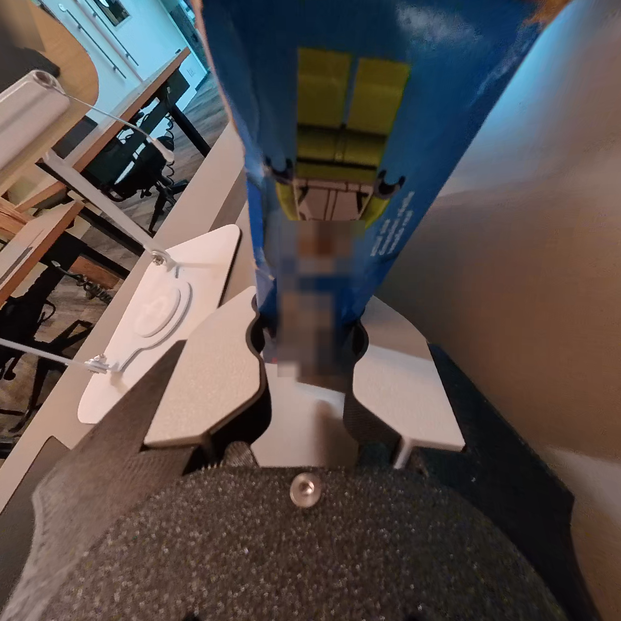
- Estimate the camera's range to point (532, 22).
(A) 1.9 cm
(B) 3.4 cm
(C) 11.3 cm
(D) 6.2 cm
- B
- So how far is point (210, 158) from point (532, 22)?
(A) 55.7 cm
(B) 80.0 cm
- A
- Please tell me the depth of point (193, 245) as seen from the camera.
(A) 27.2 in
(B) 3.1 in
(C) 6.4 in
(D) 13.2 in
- D
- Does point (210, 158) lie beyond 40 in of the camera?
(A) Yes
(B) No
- B
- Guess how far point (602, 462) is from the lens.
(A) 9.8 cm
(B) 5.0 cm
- A
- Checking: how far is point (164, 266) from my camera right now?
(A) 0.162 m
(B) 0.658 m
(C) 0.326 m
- C
